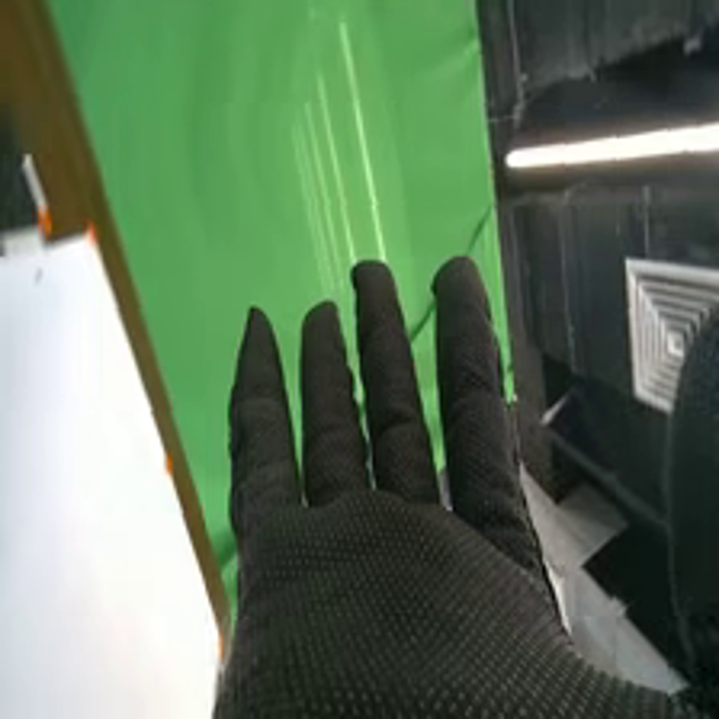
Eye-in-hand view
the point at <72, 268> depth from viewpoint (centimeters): 31
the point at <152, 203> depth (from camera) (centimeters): 114
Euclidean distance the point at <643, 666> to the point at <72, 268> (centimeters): 312
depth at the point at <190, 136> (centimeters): 116
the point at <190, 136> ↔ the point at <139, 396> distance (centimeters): 94
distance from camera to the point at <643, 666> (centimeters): 233
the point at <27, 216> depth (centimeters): 27
